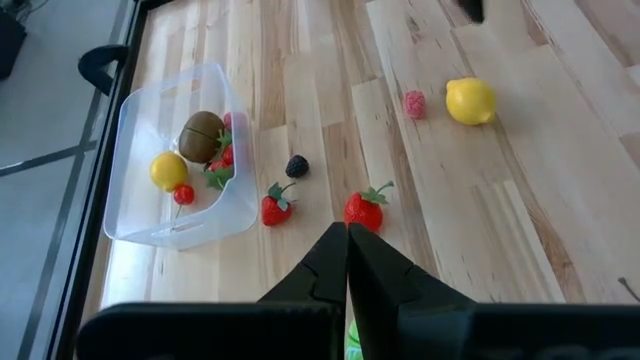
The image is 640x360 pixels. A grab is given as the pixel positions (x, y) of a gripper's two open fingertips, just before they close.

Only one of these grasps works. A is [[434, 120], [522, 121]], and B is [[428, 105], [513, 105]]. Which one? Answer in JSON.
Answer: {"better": "B", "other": "slips"}

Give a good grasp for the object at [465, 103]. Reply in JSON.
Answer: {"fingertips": [[434, 105], [505, 110]]}

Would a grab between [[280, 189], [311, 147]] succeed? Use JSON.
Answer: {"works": false, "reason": "blocked"}

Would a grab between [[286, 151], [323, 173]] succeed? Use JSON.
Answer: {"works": true}

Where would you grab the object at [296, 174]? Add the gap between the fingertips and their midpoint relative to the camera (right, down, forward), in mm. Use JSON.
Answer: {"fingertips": [[286, 161], [311, 178]], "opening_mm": 40, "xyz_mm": [-27, -15, 360]}

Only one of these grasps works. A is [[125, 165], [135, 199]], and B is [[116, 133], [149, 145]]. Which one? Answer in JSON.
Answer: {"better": "B", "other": "too_narrow"}

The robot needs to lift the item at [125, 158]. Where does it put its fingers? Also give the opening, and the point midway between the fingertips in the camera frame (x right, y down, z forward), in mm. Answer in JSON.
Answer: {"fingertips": [[230, 131], [256, 120]], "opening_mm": 36, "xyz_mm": [-96, -69, 390]}

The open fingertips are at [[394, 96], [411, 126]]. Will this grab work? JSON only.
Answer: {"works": false, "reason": "slips"}

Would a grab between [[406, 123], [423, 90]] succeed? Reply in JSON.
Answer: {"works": true}

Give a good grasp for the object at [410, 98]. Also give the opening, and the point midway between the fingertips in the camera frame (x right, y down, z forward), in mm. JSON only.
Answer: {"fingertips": [[396, 109], [434, 102]], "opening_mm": 39, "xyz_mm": [100, -83, 350]}

